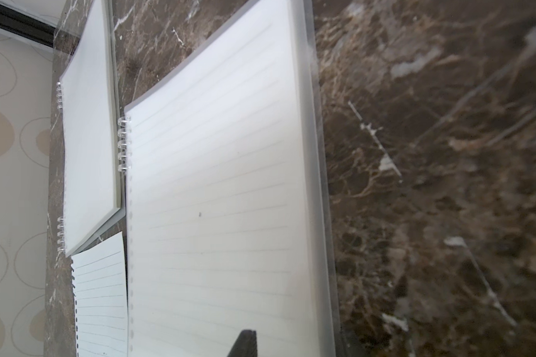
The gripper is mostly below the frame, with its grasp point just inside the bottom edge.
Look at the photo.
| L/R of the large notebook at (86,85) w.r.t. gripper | left |
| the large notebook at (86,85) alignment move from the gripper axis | left by 25.2 cm, up by 5.9 cm |
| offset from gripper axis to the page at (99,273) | left by 20.0 cm, down by 9.8 cm |
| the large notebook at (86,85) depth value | 31.5 cm |
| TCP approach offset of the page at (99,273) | 14.3 cm |
